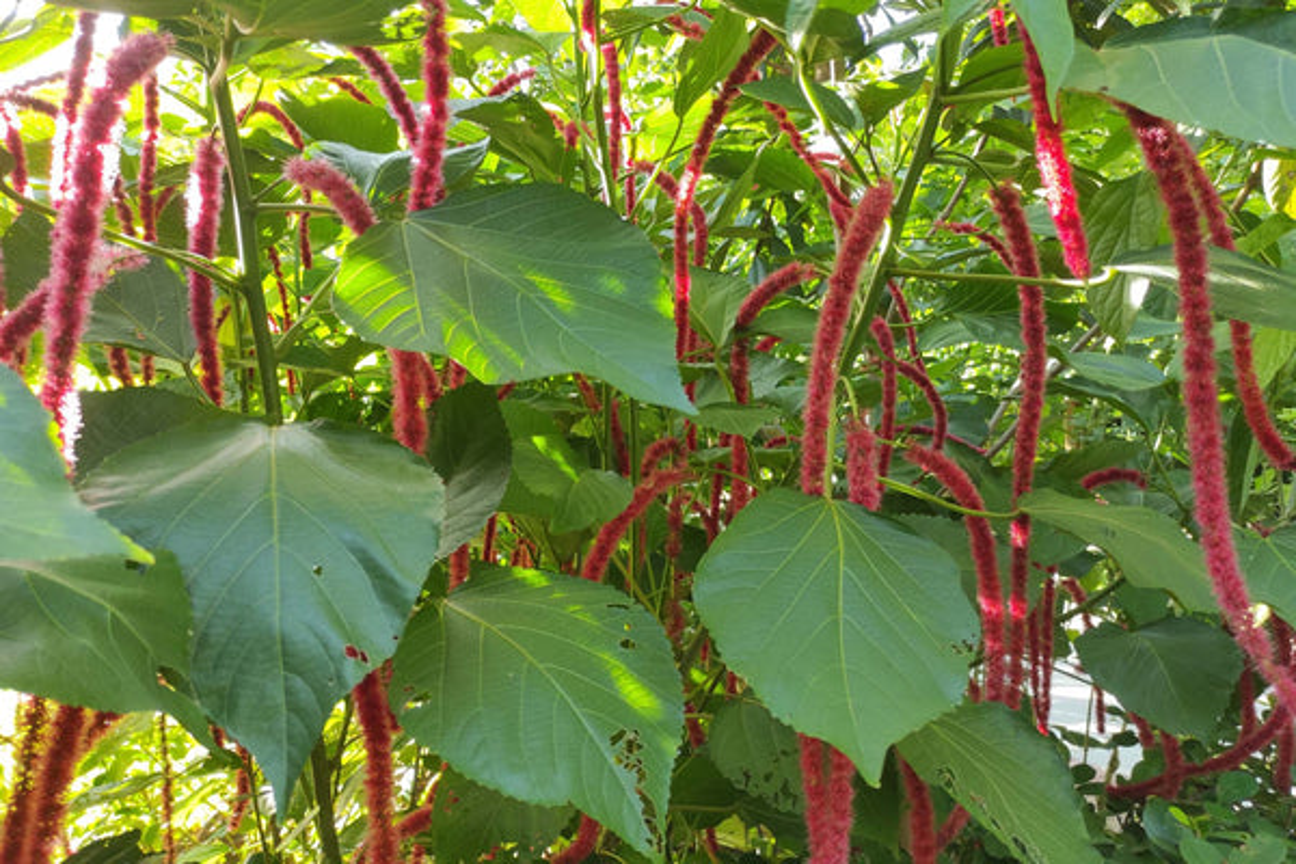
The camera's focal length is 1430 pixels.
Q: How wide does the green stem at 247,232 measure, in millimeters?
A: About 9mm.
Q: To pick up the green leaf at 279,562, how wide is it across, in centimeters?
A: Close to 14.1cm.
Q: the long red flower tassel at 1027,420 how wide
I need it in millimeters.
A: Best guess: 13mm.
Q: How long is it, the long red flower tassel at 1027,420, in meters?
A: That's around 0.299m.
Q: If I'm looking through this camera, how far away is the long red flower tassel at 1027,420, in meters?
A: Looks like 0.837m.
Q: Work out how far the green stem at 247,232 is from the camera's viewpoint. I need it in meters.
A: It's roughly 0.717m from the lens.
